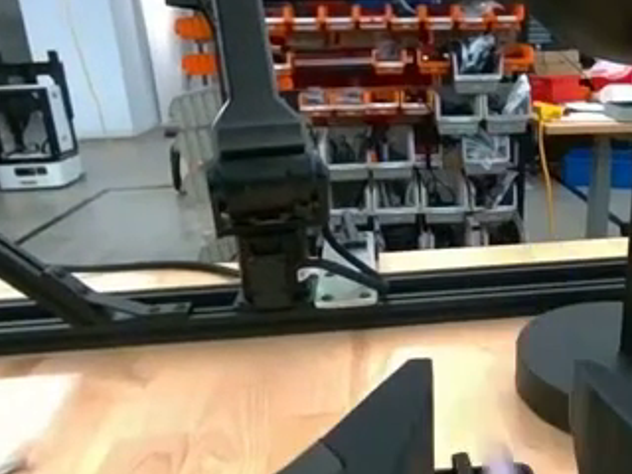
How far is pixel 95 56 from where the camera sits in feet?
18.480

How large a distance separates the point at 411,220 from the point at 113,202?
2.898 m

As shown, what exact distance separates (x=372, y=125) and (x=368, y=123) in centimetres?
1.5

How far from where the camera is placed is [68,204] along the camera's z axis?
452.1 cm

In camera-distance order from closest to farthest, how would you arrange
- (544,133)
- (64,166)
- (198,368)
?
(198,368) < (544,133) < (64,166)

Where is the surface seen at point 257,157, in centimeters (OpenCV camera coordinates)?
(-3.9, -5.7, 48.1)

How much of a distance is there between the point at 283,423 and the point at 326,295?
14.8 cm

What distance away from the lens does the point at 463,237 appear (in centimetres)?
209.0

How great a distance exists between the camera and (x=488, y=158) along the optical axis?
78.82 inches

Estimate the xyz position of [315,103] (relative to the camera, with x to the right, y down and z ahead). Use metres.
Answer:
(0.007, -0.420, 2.082)

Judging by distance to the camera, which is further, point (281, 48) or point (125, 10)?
point (125, 10)

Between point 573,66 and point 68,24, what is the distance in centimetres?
445.9

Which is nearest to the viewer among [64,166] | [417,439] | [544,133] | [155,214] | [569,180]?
[417,439]

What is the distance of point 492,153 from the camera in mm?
1999

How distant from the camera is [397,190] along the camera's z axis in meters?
2.129

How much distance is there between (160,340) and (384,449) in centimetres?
47.0

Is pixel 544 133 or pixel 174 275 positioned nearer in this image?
pixel 174 275

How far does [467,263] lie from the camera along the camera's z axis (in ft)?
2.059

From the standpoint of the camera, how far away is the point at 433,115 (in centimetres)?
201.0

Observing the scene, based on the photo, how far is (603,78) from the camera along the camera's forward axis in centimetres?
232.9

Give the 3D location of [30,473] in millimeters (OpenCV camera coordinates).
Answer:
(-155, 131, 378)

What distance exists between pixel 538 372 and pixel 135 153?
5602 millimetres

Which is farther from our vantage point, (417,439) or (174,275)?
(174,275)
